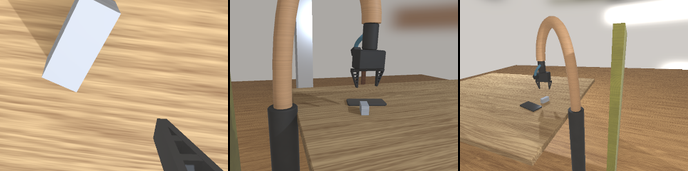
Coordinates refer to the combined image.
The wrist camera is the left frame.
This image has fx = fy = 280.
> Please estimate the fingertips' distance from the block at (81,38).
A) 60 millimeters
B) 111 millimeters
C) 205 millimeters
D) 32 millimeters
A
